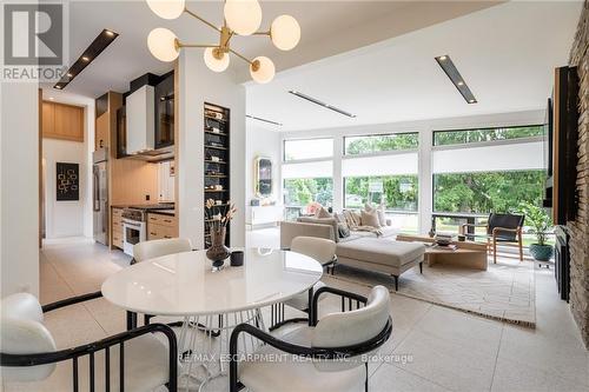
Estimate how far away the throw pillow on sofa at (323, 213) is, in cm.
491.6
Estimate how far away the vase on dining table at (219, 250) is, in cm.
173.4
